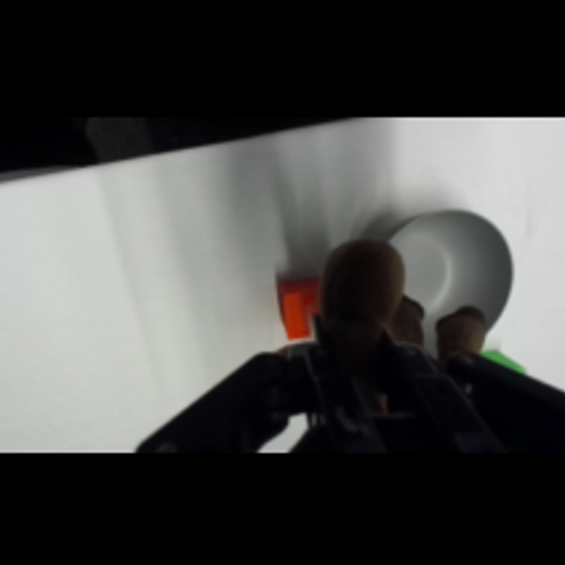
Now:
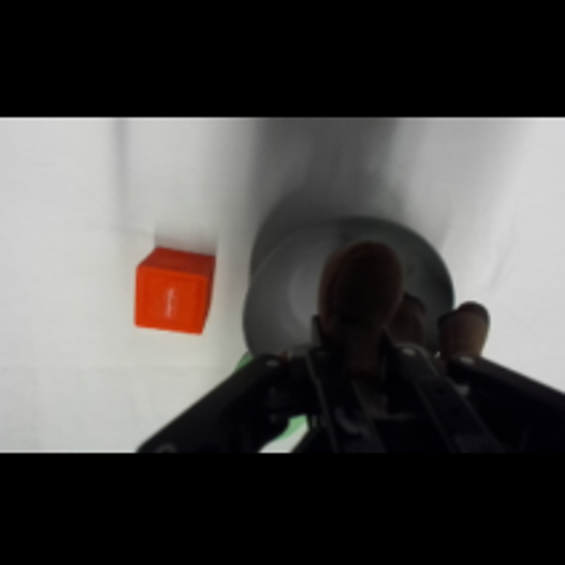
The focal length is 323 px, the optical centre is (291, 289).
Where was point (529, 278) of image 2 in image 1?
[551, 223]
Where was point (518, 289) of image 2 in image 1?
[546, 233]
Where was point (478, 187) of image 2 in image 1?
[492, 171]
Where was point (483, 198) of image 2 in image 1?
[498, 177]
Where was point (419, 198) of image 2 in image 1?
[453, 191]
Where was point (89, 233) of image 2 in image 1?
[231, 287]
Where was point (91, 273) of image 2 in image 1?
[236, 315]
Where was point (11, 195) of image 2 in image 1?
[177, 276]
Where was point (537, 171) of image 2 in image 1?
[529, 147]
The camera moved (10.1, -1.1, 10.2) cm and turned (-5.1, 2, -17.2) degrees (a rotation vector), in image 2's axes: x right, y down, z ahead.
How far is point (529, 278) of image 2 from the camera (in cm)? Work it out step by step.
In image 1: (551, 223)
Lens distortion: small
Without the rotation = (551, 223) rotated by (5.1, -2, 17.2) degrees = (548, 273)
Shift in x = 548 - 529 = 19 px
Pixels from centre = 548 - 291 = 257 px
Depth = (focal length * move right - pixels from centre * move ahead) / shift = (323 * 10.1 - 257 * 10.2) / 19 = (3262.3 - 2621.4) / 19 = 640.9 / 19 = 33.7 cm
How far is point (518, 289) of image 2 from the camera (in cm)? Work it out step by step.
In image 1: (546, 233)
Lens distortion: small
Without the rotation = (546, 233) rotated by (5.1, -2, 17.2) degrees = (540, 281)
Shift in x = 540 - 518 = 22 px
Pixels from centre = 540 - 291 = 249 px
Depth = (focal length * move right - pixels from centre * move ahead) / shift = (323 * 10.1 - 249 * 10.2) / 22 = (3262.3 - 2539.8) / 22 = 722.5 / 22 = 32.8 cm
